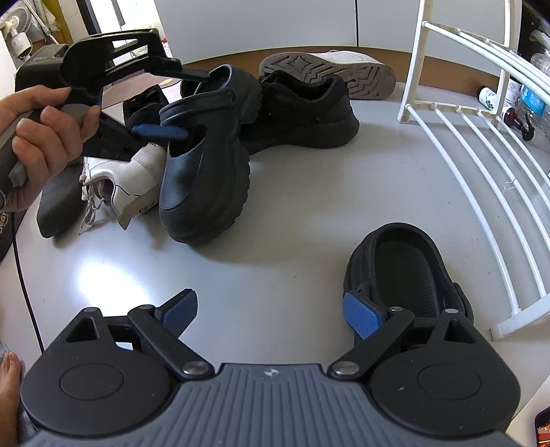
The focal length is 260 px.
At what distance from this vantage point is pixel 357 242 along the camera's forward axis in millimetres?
280

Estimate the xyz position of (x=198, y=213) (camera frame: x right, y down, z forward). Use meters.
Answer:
(-0.076, -0.021, 0.254)

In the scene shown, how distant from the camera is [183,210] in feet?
0.82

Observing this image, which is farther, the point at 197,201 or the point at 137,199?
the point at 137,199

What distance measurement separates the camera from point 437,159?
1.126 feet

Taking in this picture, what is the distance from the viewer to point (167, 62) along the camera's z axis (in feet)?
0.56

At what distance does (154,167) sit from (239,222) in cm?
13.8

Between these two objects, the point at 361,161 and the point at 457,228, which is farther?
the point at 361,161

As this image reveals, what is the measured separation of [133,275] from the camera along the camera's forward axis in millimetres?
299

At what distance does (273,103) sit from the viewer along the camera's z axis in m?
0.32

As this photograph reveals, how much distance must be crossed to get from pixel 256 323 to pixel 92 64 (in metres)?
0.29

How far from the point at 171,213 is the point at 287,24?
527 mm

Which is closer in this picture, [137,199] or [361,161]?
[137,199]

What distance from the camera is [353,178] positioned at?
338mm

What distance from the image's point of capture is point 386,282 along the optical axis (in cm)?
20.0

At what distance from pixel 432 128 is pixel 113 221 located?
60.1 cm

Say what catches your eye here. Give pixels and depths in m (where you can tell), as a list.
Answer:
- overturned white sneaker [329,69]: 0.429 m
- black sneaker [302,110]: 0.327 m
- white wire shoe rack [496,156]
- matching black clog [399,268]: 0.205 m

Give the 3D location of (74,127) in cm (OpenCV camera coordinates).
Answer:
(-15.6, -8.4, 14.1)
